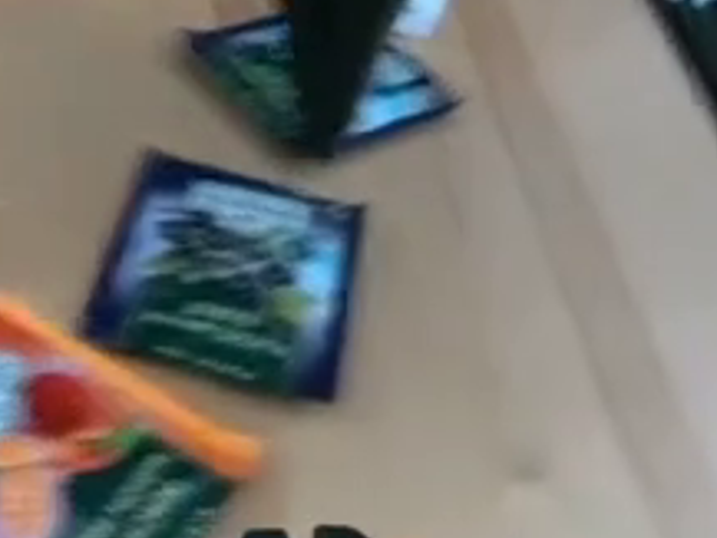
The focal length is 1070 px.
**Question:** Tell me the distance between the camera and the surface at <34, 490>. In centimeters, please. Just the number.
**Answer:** 21.4

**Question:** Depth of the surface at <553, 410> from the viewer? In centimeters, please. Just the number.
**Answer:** 28.5

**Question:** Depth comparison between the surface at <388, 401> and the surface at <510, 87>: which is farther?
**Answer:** surface at <510, 87>

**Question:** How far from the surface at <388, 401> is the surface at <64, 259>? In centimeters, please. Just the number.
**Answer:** 8.9

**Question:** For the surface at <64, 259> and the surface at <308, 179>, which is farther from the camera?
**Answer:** surface at <308, 179>

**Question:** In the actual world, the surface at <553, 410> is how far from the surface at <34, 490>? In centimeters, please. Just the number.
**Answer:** 13.6

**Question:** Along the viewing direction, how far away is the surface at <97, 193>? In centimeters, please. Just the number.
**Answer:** 28.6

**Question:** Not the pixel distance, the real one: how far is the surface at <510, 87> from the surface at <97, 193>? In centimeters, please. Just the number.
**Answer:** 16.3

